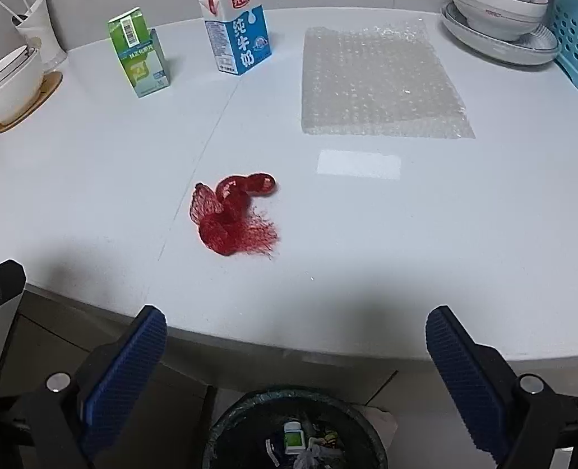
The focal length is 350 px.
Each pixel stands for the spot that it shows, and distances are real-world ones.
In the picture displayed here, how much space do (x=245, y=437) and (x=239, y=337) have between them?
44.8 centimetres

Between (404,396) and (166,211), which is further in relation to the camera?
(404,396)

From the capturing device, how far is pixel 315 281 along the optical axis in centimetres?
23.8

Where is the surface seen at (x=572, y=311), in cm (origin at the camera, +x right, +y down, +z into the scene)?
(21.1, 6.1, 18.9)

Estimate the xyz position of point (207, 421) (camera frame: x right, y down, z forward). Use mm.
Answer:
(-244, 559, 903)

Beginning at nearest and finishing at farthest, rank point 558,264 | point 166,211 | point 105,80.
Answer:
point 558,264
point 166,211
point 105,80

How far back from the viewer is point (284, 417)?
0.604 m

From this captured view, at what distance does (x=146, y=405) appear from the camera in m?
0.612

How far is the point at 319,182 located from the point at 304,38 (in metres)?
0.281

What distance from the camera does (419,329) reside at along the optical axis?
20.9cm

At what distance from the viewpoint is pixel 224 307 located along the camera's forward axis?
9.29 inches

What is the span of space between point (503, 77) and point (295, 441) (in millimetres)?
738

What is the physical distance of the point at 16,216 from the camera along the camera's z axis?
32.7 cm

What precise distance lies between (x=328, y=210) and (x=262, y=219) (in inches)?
2.08

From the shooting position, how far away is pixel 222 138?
1.094ft

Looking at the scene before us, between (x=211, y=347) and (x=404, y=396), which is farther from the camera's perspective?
(x=404, y=396)

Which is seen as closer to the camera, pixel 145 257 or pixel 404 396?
pixel 145 257

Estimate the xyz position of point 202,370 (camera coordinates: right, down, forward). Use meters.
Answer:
(-0.163, 0.255, 0.600)

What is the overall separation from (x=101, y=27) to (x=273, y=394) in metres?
0.802

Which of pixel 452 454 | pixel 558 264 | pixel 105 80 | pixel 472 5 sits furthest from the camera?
pixel 452 454

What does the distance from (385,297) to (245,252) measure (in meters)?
0.106

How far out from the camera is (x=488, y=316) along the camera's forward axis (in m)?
0.204

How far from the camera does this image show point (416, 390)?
1.376 feet
